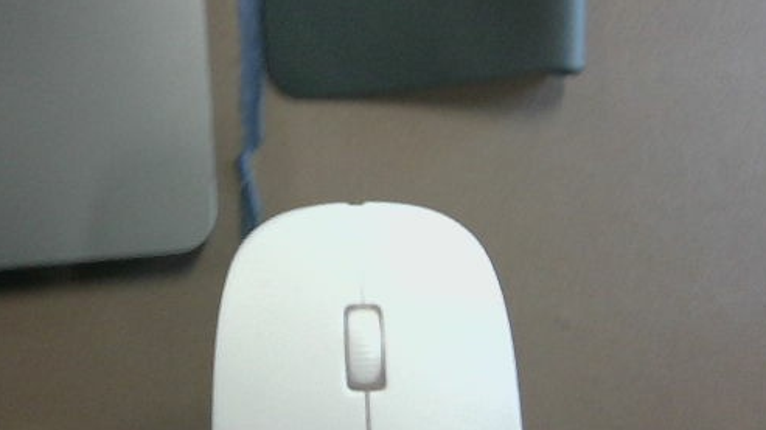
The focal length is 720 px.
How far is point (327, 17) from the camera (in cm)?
24.8
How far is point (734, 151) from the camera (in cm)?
26.4
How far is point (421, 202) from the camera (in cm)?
24.3
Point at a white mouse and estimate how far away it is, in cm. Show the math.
Pixel: (369, 429)
Edge pixels: (215, 385), (516, 385)
Size in pixels = 516 - 215 = 301 px
True size ~ 4.8 cm
Depth = focal length * true size / size in pixels = 720 * 4.8 / 301 = 11.5 cm
